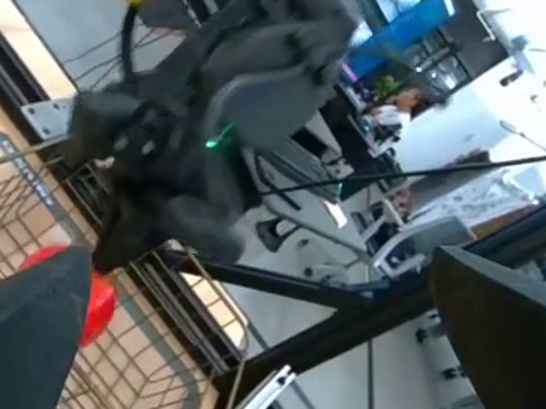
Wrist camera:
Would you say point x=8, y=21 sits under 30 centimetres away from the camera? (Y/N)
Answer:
N
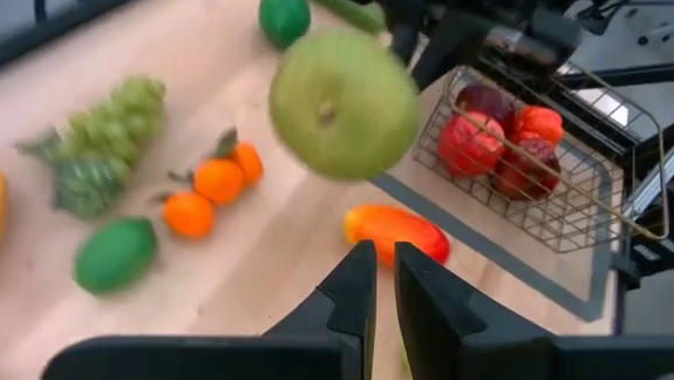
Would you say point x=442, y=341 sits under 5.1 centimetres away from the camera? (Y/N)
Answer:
N
